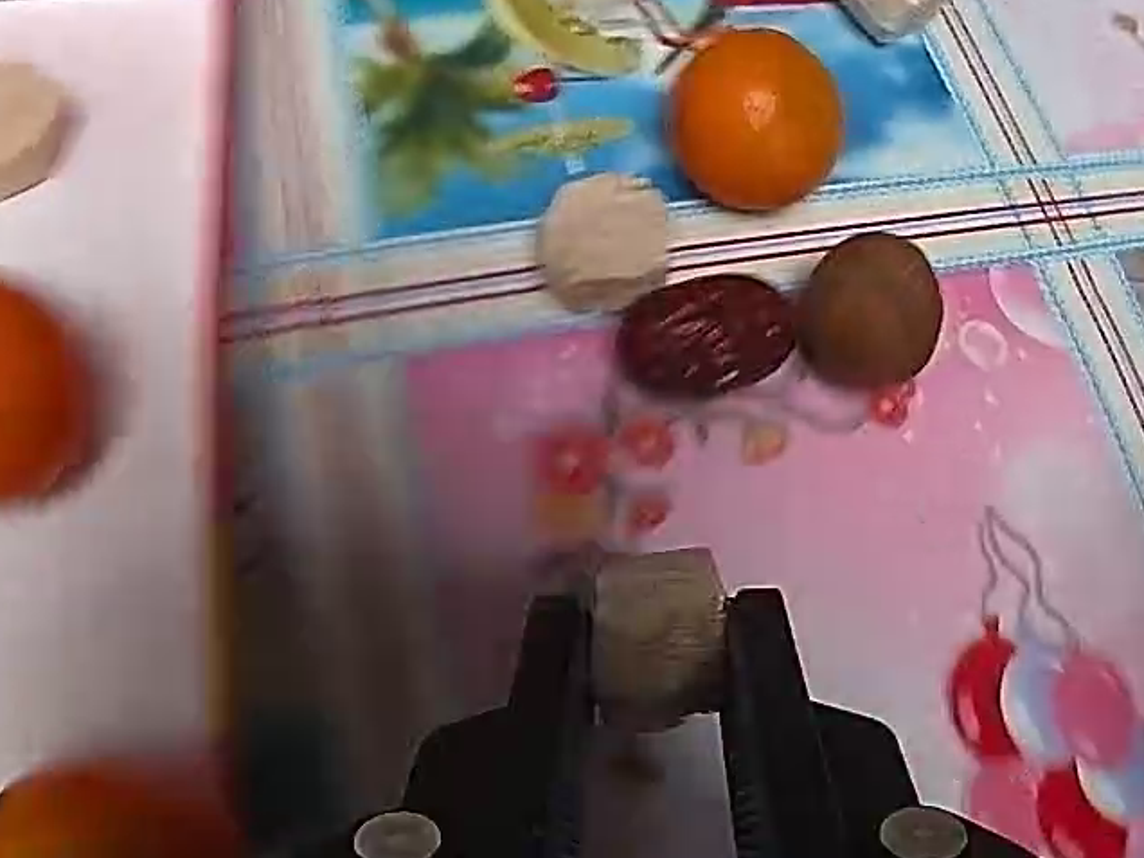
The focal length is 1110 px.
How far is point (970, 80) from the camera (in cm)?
22.8
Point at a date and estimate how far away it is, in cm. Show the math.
Location: (711, 335)
Endpoints: (619, 355), (794, 316)
Span in pixels = √((794 − 619)² + (355 − 316)²) = 179 px
True span ≈ 2.8 cm
Distance = focal length × true span / span in pixels = 1110 × 2.8 / 179 = 17.4 cm
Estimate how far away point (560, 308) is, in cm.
18.0
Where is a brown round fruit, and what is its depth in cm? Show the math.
Location: (871, 310)
Endpoints: (870, 232), (870, 391)
Span in pixels = 391 − 232 = 159 px
True span ≈ 2.5 cm
Distance = focal length × true span / span in pixels = 1110 × 2.5 / 159 = 17.5 cm
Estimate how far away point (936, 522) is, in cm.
17.6
